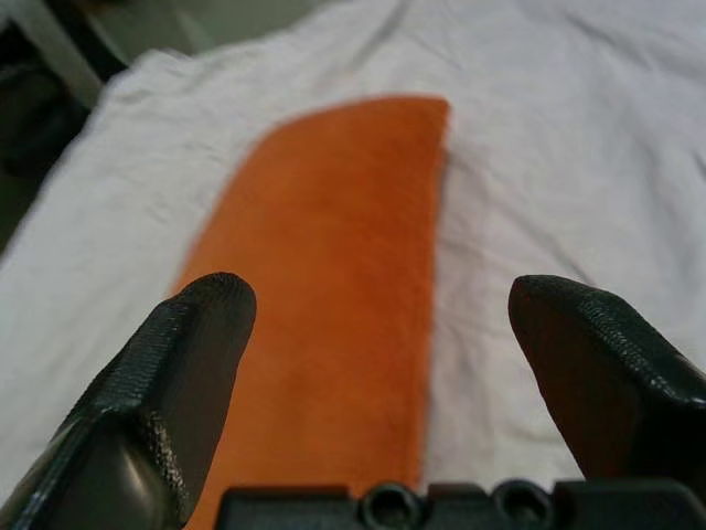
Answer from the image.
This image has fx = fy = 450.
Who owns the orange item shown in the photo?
The photo does not show who owns the orange item, so this cannot be determined.
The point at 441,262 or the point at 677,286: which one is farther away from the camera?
The point at 441,262
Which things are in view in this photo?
In view are a long orange item, a white sheet of fabric, two black gripper fingers with part of the gripper's body, and some dark, blurred items in the background.
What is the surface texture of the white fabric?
The white fabric is wrinkled, with soft creases across its surface.
